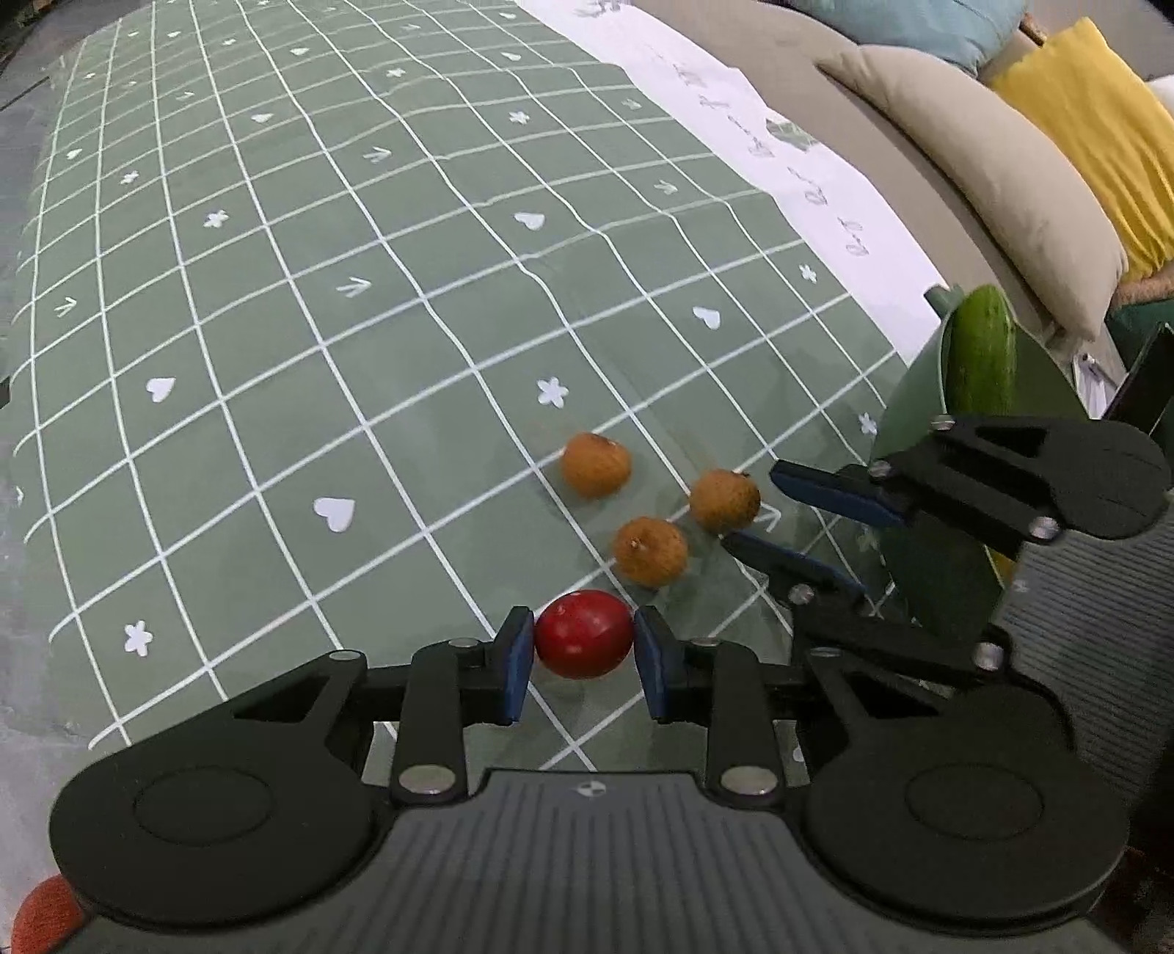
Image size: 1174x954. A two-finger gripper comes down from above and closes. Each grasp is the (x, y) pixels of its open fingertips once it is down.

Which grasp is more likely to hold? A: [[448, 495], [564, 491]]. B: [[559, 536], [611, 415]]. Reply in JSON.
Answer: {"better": "B", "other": "finger_hits_object"}

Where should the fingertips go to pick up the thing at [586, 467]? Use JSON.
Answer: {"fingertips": [[572, 520], [604, 429]]}

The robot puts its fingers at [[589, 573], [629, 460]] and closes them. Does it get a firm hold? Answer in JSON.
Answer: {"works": false, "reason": "slips"}

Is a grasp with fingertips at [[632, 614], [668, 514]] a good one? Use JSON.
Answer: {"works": true}

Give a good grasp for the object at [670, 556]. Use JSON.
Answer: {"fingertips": [[581, 542], [699, 566]]}

